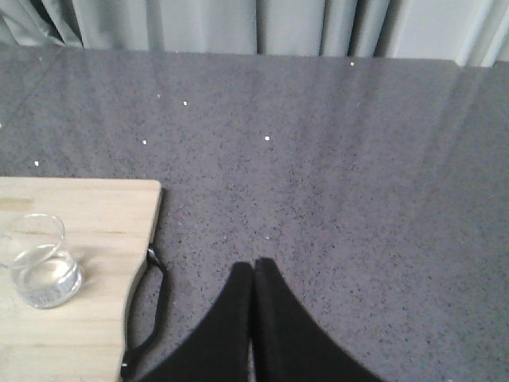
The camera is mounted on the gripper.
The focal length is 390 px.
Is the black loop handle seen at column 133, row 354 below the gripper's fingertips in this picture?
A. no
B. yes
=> B. yes
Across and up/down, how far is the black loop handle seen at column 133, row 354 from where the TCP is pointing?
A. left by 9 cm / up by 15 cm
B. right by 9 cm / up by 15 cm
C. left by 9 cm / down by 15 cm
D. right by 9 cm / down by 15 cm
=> C. left by 9 cm / down by 15 cm
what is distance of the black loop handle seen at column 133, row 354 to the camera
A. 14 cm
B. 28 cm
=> B. 28 cm
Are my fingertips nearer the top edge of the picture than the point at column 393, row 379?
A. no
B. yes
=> B. yes
